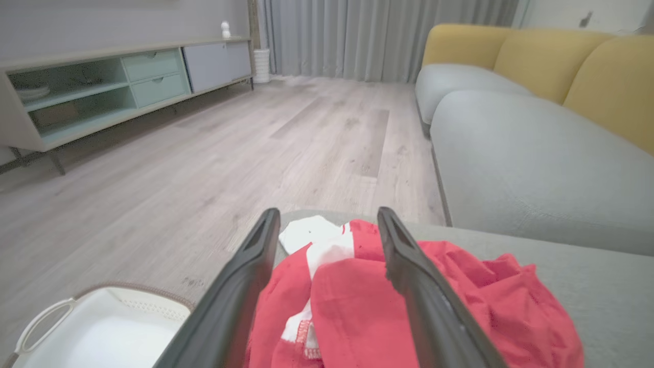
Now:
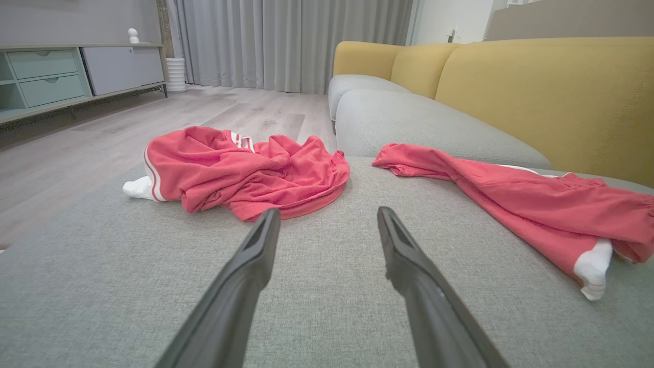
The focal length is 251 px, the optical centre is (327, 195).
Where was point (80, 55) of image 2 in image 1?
[181, 55]
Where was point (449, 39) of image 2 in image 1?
[582, 23]
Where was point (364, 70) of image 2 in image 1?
[461, 58]
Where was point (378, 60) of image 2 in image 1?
[481, 45]
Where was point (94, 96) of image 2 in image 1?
[192, 93]
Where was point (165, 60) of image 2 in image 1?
[253, 53]
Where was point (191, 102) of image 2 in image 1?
[275, 96]
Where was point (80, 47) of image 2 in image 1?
[182, 47]
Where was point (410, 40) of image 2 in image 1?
[521, 18]
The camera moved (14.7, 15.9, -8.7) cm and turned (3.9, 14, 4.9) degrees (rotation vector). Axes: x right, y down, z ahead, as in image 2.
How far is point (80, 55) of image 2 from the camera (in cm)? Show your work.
In image 1: (181, 55)
Lens distortion: too large to triangulate
Depth by eye ≈ 156.3 cm
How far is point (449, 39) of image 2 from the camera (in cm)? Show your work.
In image 1: (582, 23)
Lens distortion: too large to triangulate
Depth by eye ≈ 208.5 cm
